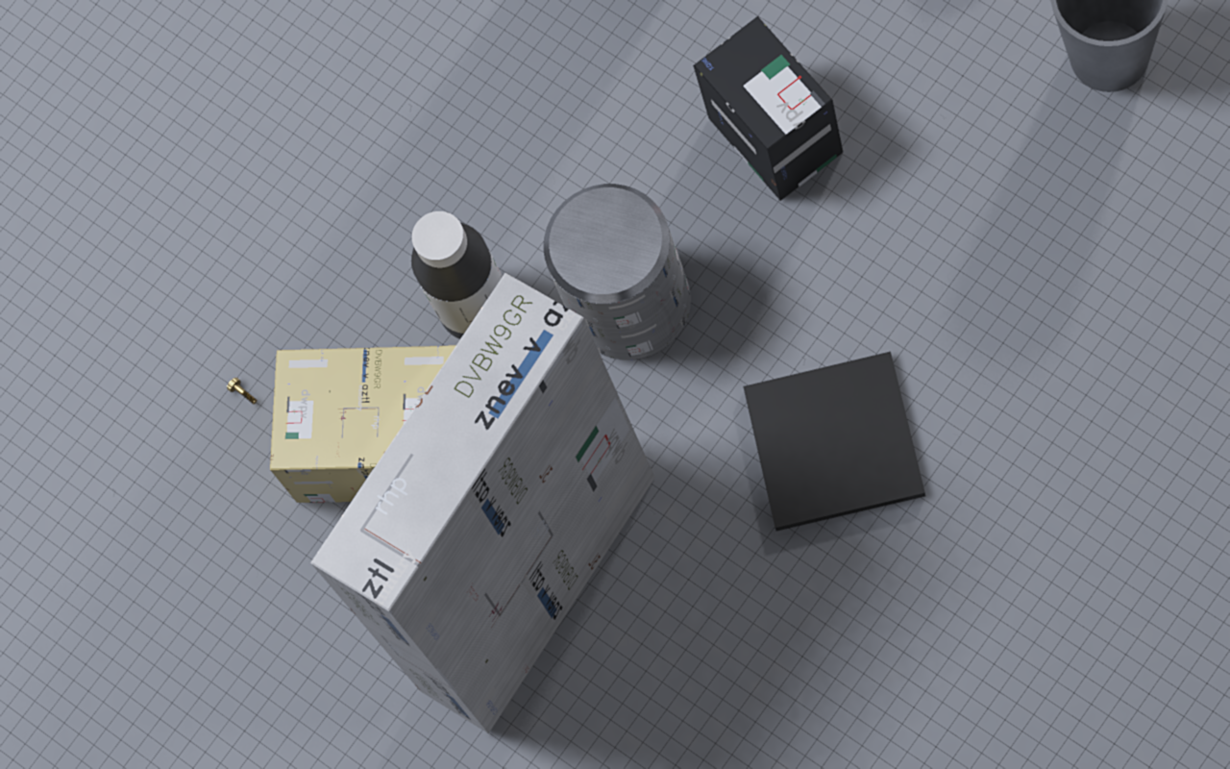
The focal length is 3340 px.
For the box at pixel [490, 505] versus the bolt at pixel [240, 390], the deeper object is the bolt.
Measured in 3D, the distance from the box at pixel [490, 505] to the can at pixel [618, 269] is 23cm.
In the real scene, the tile at pixel [833, 441] and the bolt at pixel [240, 390] are separated by 37cm, point to point.
As far as I can tell, the tile at pixel [833, 441] is 198cm from the camera.
The estimated depth of the spot at [1, 13] from the camera is 216cm.
The distance from the camera to the can at pixel [618, 269] is 192cm.
